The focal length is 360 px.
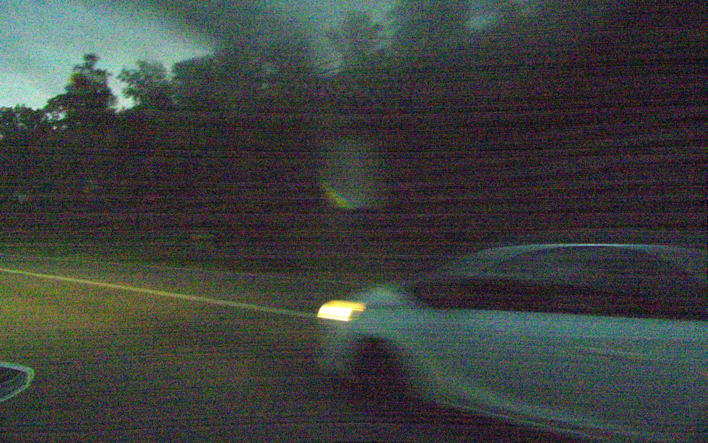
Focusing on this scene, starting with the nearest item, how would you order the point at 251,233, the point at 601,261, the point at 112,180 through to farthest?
the point at 601,261 < the point at 251,233 < the point at 112,180

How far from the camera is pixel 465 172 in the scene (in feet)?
45.6

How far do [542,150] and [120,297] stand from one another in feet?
43.2

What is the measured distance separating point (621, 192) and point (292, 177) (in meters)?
13.8

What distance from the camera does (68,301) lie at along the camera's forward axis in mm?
7605

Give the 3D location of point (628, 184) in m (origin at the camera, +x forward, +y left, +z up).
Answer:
(11.15, -8.43, 1.29)

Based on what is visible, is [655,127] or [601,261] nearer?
[601,261]

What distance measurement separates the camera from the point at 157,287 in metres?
9.42

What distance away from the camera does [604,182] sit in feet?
37.7

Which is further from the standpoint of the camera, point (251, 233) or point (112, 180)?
point (112, 180)

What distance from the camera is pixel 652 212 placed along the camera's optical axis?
10.8m

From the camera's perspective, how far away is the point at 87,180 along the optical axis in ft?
105

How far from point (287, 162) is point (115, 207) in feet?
57.0

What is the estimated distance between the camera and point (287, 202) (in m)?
18.7

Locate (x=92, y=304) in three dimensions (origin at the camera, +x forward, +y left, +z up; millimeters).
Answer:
(7385, 5354, -1482)

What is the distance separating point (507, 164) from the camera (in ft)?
43.8

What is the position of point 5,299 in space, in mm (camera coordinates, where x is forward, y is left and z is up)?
(7856, 7579, -1496)

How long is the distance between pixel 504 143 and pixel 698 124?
17.2ft

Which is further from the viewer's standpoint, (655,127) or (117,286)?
(655,127)

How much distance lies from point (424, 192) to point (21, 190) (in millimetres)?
47730

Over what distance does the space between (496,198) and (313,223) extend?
27.2 feet

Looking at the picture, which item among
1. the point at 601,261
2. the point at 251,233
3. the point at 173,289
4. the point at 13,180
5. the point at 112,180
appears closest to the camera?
the point at 601,261

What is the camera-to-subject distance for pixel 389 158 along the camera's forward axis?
51.4 ft
